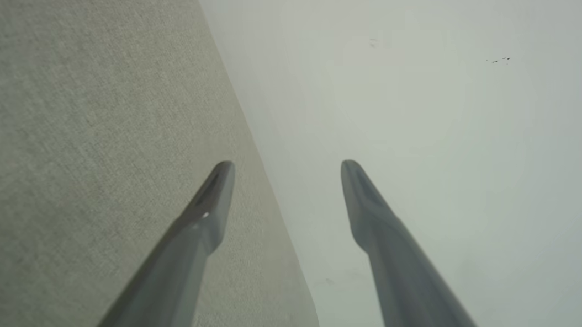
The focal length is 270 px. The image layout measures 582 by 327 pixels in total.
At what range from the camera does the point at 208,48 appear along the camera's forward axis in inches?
13.19

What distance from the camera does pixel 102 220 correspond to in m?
0.157

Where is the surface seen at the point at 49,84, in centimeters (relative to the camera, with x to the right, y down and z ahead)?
(-12.9, -4.2, 13.9)

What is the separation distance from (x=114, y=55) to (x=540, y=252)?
1.161m

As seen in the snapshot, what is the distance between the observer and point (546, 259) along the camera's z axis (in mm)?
824

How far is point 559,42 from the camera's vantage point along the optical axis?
1.651 ft

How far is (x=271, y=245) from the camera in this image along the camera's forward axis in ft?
1.323

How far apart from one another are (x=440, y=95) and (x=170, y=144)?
58.1cm

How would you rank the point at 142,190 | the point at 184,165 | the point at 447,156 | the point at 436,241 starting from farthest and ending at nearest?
1. the point at 436,241
2. the point at 447,156
3. the point at 184,165
4. the point at 142,190

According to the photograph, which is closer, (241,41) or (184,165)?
(184,165)

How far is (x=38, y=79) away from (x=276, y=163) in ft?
1.923

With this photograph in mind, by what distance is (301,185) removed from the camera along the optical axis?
743mm

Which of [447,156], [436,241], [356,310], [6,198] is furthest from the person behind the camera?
[356,310]

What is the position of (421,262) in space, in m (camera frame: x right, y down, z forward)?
(0.031, 0.024, 0.065)

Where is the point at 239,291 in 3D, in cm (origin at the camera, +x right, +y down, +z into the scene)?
(-5.3, 13.5, 28.9)

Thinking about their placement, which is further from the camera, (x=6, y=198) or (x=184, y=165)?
(x=184, y=165)

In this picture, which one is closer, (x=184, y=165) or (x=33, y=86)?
(x=33, y=86)

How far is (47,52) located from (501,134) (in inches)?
31.50

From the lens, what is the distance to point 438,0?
0.489 meters

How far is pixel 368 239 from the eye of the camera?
0.079 m

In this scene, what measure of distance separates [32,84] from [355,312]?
1165 mm

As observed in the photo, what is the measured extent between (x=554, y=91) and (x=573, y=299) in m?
0.767

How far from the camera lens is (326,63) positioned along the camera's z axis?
0.568m
